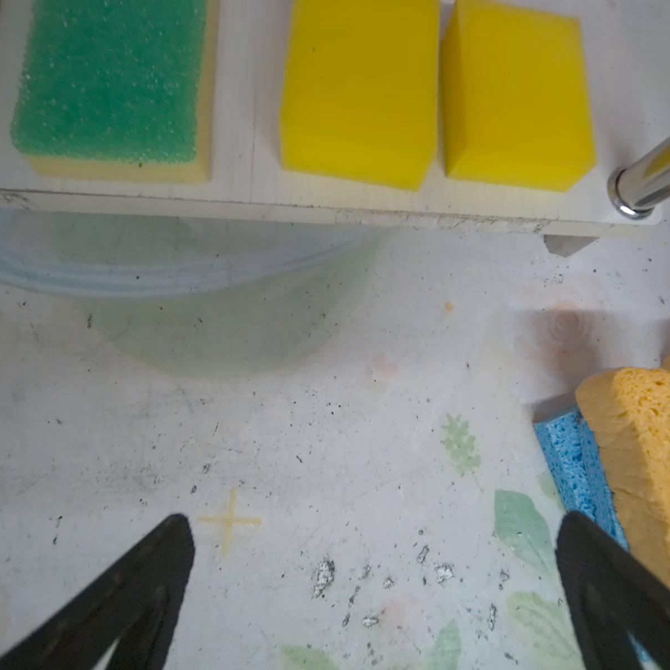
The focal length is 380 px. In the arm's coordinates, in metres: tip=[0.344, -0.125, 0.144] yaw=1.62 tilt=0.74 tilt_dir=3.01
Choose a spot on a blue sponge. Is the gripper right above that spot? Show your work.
Blue sponge: at (567, 440)
Where the gripper would land: (337, 478)
Gap right in the image ≈ 0.142 m
Gap up in the image ≈ 0.018 m
Image right, in the arm's axes = (cos(yaw), sin(yaw)) = (cos(1.62), sin(1.62)) = (-0.049, 0.999)
Image up, in the arm's axes = (-sin(yaw), cos(yaw)) = (-0.999, -0.049)
Move = gap right × image right + gap up × image up = 0.142 × (-0.049, 0.999) + 0.018 × (-0.999, -0.049) = (-0.025, 0.141) m
New position = tip + move = (0.344, -0.125) + (-0.025, 0.141) = (0.319, 0.016) m
Distance to move = √((-0.025)² + 0.141²) = 0.143 m
Lined up (within 0.02 m)? 0.143 ≥ 0.02, so no
